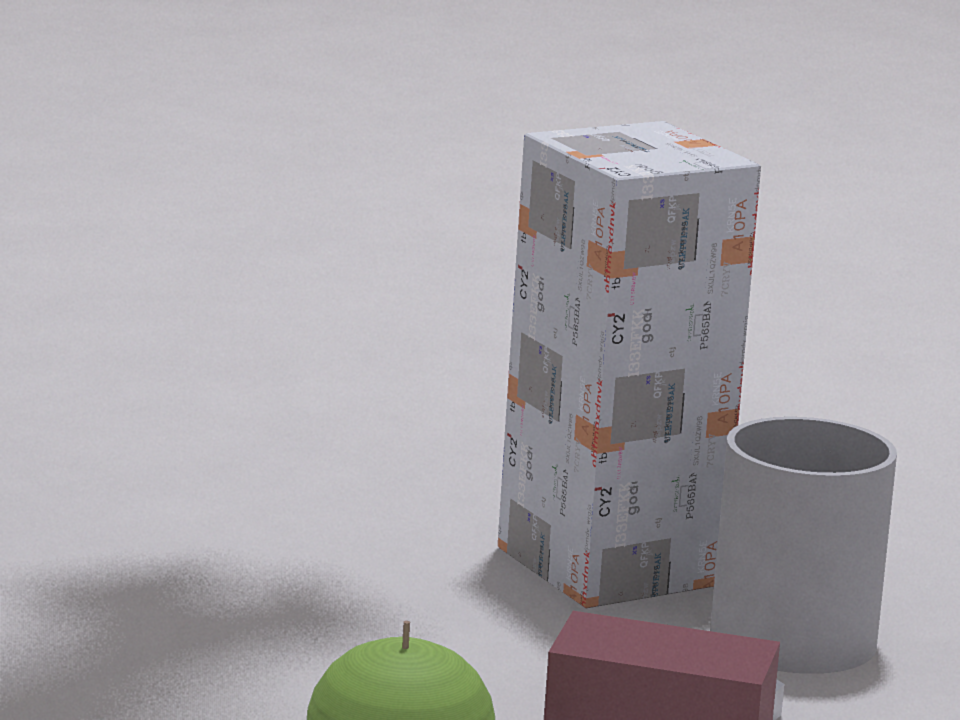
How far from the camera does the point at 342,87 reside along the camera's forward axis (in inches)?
89.54

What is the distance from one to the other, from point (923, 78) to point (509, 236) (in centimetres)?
54.8

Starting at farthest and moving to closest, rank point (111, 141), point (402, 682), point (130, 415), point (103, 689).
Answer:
point (111, 141), point (130, 415), point (103, 689), point (402, 682)

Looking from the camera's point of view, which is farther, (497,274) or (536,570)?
(497,274)

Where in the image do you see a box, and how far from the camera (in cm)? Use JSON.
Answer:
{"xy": [625, 357], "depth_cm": 140.2}

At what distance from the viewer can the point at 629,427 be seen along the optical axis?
141.4 cm

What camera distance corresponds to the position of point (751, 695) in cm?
123.5

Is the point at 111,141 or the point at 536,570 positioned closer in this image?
the point at 536,570

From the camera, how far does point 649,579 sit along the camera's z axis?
144.5cm

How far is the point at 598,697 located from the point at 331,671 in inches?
4.04

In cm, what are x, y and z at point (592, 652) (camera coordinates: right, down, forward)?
(4.2, 10.9, 125.2)

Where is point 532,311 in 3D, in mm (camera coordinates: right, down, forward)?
(23, -21, 1444)

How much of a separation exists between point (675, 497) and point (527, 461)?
69 mm

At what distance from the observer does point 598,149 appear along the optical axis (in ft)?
4.639

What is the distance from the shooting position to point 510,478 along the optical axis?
4.843 ft

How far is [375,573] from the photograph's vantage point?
4.780 feet

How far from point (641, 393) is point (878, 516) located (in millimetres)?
114

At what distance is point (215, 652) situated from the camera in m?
1.367
